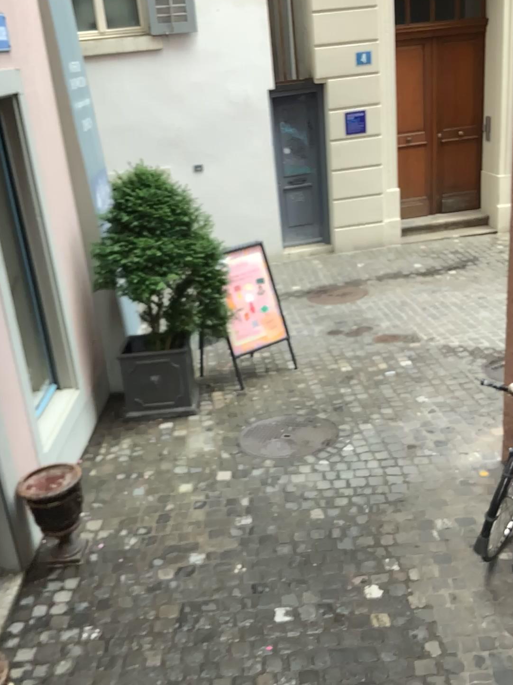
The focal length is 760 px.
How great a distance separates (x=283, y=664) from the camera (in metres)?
3.35

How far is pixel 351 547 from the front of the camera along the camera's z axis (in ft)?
13.4

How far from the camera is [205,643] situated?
3524 mm

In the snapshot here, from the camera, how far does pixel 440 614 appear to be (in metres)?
3.53

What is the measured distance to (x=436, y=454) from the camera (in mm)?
4837

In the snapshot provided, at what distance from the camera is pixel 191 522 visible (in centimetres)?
445

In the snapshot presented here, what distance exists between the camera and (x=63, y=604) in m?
3.88

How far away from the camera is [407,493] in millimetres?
4472

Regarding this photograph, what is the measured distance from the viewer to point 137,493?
4.82m
